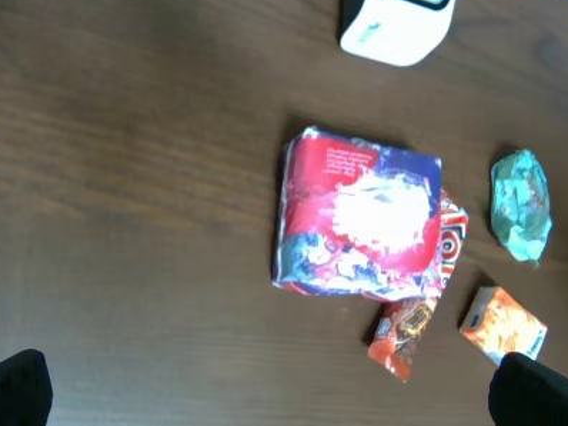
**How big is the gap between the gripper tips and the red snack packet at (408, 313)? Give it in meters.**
About 0.320 m.

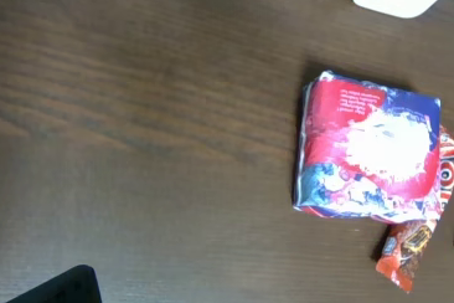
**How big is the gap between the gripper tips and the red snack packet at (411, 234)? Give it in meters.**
About 0.320 m.

